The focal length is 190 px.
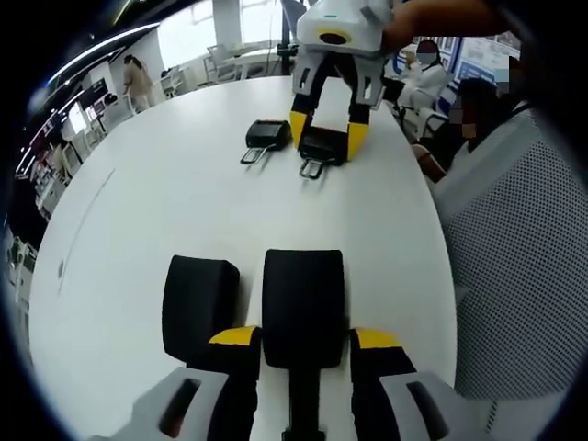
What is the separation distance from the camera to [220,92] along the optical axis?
0.388 m

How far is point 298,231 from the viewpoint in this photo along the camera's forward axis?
17.2cm

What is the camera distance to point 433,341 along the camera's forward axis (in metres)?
0.119

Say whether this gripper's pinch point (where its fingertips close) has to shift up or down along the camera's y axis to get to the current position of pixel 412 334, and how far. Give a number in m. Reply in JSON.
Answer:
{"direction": "down", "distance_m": 0.023}

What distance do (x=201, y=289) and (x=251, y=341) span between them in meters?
0.051

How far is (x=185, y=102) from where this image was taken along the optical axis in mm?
380

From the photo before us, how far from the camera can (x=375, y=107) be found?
0.544 ft

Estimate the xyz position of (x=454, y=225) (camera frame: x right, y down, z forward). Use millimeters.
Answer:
(174, -10, 173)

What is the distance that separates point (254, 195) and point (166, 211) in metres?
0.109

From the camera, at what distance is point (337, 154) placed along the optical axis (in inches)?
7.94

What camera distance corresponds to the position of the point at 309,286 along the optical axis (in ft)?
0.364

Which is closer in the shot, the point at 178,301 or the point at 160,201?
the point at 178,301

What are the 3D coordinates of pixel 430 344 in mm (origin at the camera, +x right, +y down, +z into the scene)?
(108, 92, 118)

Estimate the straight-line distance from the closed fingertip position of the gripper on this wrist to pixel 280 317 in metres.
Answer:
0.023

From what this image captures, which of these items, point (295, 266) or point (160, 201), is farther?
point (160, 201)

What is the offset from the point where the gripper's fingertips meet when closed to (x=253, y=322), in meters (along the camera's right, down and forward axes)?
(-0.040, 0.007, 0.017)

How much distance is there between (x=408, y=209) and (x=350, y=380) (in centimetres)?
17.3

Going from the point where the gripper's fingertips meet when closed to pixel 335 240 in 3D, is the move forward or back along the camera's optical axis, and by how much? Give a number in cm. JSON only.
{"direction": "forward", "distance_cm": 5.2}

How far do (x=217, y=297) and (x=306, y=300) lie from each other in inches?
2.29

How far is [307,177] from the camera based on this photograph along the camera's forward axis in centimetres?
19.9

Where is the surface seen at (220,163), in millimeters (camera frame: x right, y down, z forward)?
(-102, -89, 220)

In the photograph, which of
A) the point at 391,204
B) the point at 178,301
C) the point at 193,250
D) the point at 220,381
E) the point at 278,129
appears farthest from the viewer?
the point at 278,129

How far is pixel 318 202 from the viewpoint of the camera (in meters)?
0.187

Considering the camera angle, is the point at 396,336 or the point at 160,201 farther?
the point at 160,201

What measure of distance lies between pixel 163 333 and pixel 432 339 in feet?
0.697

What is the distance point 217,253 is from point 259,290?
52mm

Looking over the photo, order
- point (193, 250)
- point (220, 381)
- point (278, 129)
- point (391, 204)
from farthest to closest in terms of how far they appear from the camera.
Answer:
point (278, 129) > point (391, 204) > point (193, 250) > point (220, 381)
